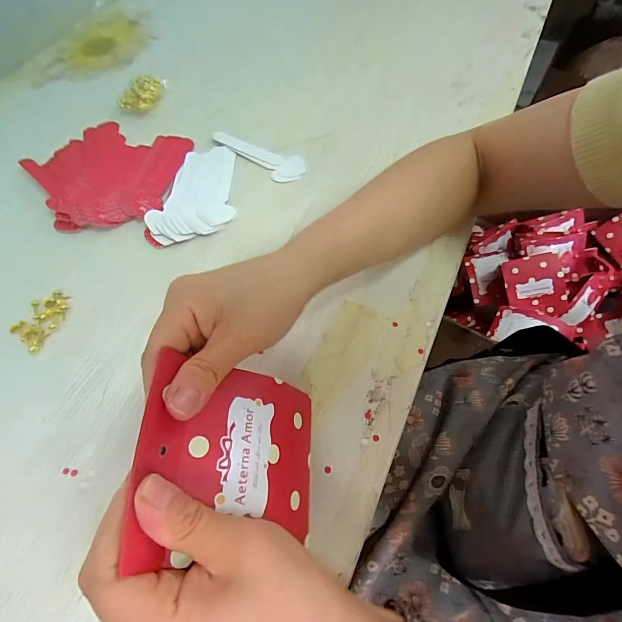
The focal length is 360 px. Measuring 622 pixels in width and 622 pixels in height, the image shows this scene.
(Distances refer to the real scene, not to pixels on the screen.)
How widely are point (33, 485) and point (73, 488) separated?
31mm

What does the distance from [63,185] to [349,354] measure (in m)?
0.365

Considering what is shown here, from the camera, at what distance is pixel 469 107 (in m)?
0.450

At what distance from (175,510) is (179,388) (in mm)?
54

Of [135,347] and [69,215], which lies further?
[69,215]

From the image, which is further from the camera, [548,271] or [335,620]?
[548,271]

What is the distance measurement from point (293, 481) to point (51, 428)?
0.680 feet

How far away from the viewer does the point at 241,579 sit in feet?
0.490

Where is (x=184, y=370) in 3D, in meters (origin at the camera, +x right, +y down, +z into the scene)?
(-0.065, 0.030, 0.184)

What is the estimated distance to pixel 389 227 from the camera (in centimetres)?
25.7

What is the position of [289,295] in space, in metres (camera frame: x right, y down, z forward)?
(-0.013, -0.009, 0.211)

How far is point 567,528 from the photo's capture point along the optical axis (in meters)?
0.277

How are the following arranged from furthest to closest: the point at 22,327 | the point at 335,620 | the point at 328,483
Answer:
the point at 22,327 → the point at 328,483 → the point at 335,620

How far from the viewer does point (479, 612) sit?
34.2 centimetres

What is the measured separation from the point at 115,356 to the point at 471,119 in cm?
48.4

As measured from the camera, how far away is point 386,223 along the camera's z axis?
0.252 metres

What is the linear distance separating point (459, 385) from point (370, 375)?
0.159m

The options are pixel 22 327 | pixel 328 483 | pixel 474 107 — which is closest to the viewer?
pixel 328 483

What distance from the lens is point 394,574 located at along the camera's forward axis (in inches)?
14.82

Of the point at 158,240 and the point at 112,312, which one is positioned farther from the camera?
the point at 158,240

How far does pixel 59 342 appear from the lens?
320mm

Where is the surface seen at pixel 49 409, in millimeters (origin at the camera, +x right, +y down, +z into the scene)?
(-214, 81, 294)

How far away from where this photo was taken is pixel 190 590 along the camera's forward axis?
0.146m
